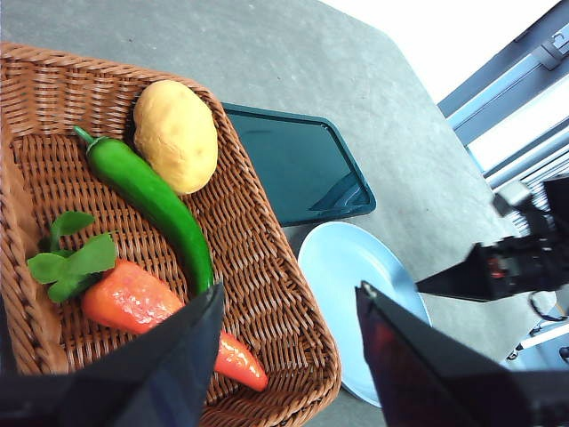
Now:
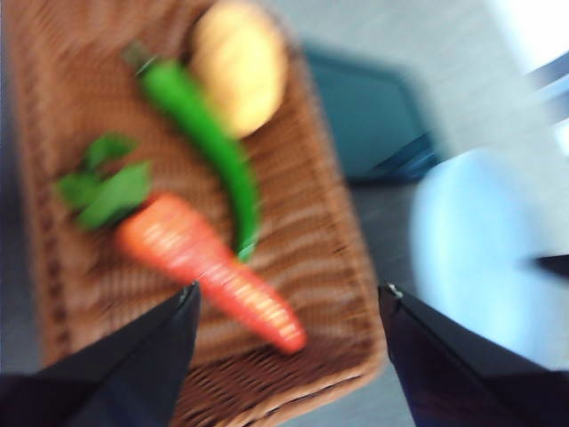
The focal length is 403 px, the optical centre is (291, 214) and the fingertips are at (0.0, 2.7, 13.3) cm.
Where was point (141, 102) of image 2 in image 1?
[93, 177]
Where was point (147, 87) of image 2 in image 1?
[98, 162]
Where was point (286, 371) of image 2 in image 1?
[257, 407]
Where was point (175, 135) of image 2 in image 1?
[127, 203]
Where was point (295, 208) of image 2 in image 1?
[244, 255]
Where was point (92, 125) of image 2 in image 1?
[47, 205]
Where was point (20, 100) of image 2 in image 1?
out of view
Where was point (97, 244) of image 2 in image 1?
[63, 316]
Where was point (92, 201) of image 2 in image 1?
[62, 275]
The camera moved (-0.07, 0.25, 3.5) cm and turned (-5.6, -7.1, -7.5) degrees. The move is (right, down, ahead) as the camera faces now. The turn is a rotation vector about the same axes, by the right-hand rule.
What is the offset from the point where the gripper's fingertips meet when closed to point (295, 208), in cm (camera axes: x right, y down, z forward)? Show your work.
Match in image 1: (244, 255)
Lens distortion: small
Corrected for the turn = (244, 255) rotated by (5.6, 7.1, 7.5) degrees = (292, 212)
Shift in y = 212 − 208 = 4 px, too small to triangulate
Estimated depth ≈ 30.8 cm
Right of the camera = (x − centre x) × depth / focal length = (295 − 291) × 30.8 / 403 = 0.3 cm
Down from the camera = (y − centre y) × depth / focal length = (208 − 214) × 30.8 / 403 = -0.5 cm
From the fingertips = (right, down, depth) − fingertips = (0.3, -0.5, 30.8) − (0.0, 2.7, 13.3) = (0.3, -3.2, 17.5) cm
Between the fingers? no
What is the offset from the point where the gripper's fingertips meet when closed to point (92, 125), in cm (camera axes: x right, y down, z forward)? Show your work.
Match in image 1: (47, 205)
Lens distortion: small
Corrected for the turn = (47, 205) rotated by (5.6, 7.1, 7.5) degrees = (114, 140)
Shift in x = 114 − 92 = 22 px
Pixels from centre = 114 − 291 = -177 px
Depth = (focal length × move right − pixels from centre × move ahead) / shift = (403 × (-0.07) − (-177) × 3.5) / 22 = (-28.21 − (-619.5)) / 22 = 591.29 / 22 = 26.9 cm
Right of the camera = (x − centre x) × depth / focal length = (92 − 291) × 26.9 / 403 = -13.3 cm
Down from the camera = (y − centre y) × depth / focal length = (125 − 214) × 26.9 / 403 = -5.9 cm
From the fingertips = (right, down, depth) − fingertips = (-13.3, -5.9, 26.9) − (0.0, 2.7, 13.3) = (-13.3, -8.6, 13.6) cm
Between the fingers? no
